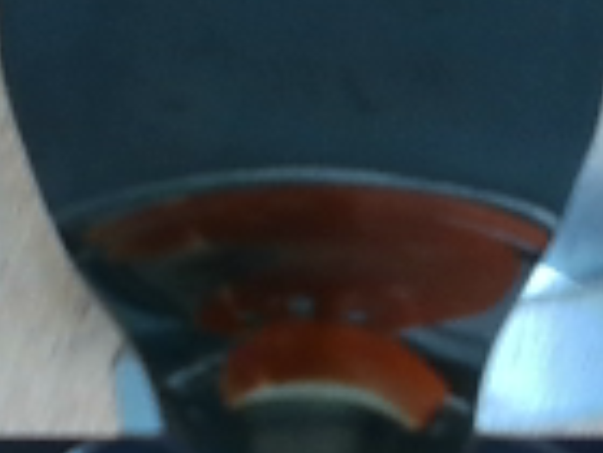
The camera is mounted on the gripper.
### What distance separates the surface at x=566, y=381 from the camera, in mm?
227 millimeters

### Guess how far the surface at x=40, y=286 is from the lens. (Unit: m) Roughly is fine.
0.28 meters

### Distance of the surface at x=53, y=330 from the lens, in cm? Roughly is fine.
28 centimeters

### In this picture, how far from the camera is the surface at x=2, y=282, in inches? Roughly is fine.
11 inches

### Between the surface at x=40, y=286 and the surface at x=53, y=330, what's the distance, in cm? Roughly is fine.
1 centimeter

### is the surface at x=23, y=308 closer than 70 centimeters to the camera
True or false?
true

